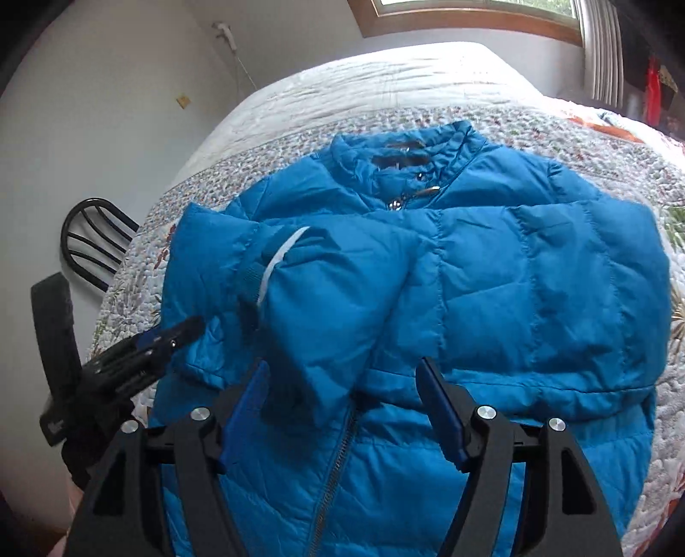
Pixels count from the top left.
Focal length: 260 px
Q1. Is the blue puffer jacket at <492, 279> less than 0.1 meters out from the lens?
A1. no

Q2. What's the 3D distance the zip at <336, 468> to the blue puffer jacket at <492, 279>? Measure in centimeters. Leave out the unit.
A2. 15.5

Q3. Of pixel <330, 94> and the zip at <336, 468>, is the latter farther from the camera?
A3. no

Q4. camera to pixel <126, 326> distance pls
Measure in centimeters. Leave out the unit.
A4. 35.6

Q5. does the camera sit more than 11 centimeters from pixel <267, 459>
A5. yes

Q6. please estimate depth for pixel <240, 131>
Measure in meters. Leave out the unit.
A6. 0.580

